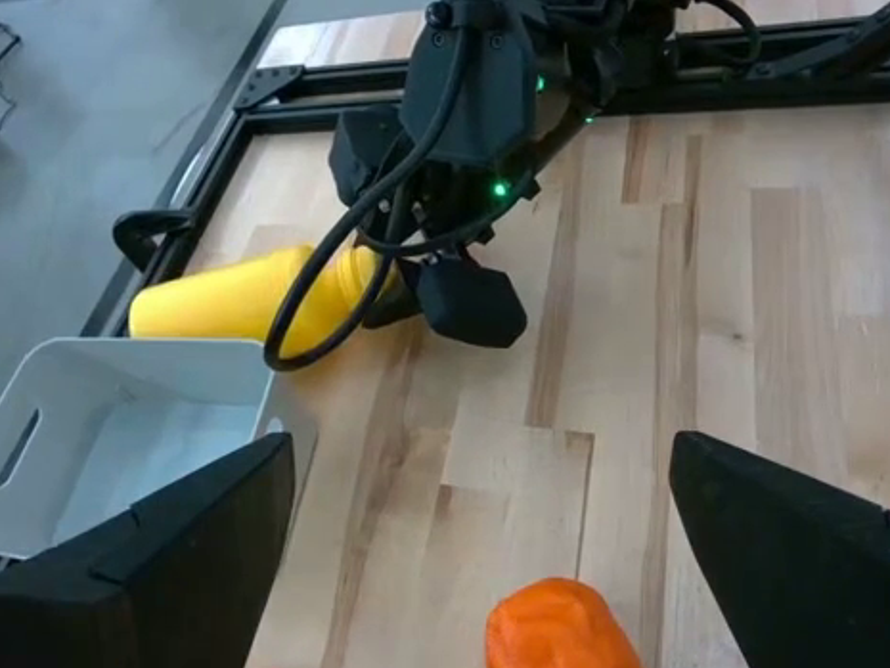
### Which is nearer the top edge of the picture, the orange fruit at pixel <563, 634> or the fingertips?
the fingertips

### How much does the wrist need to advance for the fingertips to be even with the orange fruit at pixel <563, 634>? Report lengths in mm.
109 millimetres

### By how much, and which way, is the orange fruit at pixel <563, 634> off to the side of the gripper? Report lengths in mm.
46 millimetres to the right

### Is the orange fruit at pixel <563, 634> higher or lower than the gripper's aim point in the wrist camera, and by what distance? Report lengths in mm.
149 millimetres down

